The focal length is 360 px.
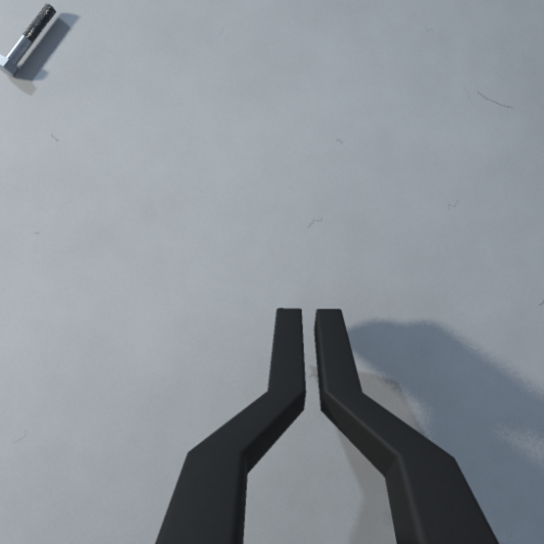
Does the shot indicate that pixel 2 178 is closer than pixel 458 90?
Yes

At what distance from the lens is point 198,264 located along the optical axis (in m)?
0.133

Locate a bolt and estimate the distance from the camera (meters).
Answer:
(25, 41), 0.133 meters

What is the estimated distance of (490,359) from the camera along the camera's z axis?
13.9cm

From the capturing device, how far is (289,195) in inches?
5.51

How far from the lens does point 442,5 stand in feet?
0.518

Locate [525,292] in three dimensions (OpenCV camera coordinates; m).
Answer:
(0.103, 0.008, 0.144)

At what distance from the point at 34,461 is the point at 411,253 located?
0.505ft

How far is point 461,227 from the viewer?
14.5 centimetres

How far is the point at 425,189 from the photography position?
0.146 metres

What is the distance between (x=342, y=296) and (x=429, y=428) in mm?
59

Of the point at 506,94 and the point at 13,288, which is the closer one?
the point at 13,288

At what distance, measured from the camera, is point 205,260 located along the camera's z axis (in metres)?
0.134

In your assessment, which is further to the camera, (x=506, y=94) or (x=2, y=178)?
(x=506, y=94)

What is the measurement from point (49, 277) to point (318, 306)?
0.098 metres

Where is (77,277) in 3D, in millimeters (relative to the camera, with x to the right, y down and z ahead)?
(-70, 2, 129)

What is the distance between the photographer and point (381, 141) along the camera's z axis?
0.147 meters
